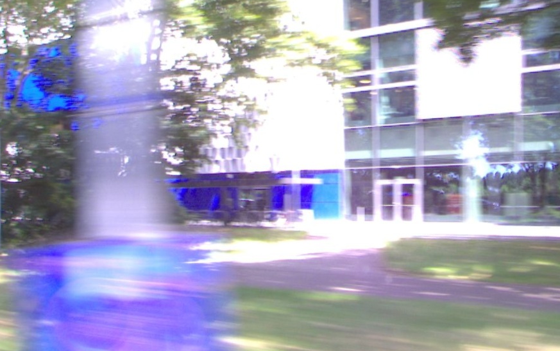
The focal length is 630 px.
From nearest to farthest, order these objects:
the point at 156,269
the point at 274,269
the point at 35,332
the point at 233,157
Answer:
the point at 156,269
the point at 35,332
the point at 274,269
the point at 233,157

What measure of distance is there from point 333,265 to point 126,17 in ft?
46.5

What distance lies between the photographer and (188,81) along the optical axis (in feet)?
86.4

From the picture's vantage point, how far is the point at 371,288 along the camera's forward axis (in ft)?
38.3

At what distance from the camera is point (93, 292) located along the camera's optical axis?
8.39 feet

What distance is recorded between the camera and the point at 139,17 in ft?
9.19

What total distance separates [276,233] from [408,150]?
21440mm

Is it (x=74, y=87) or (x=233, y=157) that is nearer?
(x=74, y=87)

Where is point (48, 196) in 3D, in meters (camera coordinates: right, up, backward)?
(-10.66, -0.97, -30.53)

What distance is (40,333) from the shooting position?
658 cm

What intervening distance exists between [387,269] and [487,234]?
37.2ft

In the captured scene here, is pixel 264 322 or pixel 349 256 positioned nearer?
pixel 264 322

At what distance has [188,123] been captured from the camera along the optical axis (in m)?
25.2

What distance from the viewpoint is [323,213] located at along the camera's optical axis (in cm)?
3680

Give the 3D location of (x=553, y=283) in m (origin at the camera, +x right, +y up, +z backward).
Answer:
(5.69, -2.15, -12.50)

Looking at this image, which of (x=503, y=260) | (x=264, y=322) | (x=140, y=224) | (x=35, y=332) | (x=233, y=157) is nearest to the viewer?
(x=140, y=224)

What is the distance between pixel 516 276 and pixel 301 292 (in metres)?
5.82

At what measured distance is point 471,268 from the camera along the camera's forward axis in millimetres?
14903

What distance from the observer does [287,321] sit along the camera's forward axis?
23.4ft

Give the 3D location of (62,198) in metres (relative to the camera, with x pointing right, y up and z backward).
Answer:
(-11.18, -1.23, -34.06)

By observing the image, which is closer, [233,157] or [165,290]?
[165,290]

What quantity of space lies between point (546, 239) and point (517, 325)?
17473mm

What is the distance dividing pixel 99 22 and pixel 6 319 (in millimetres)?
5672
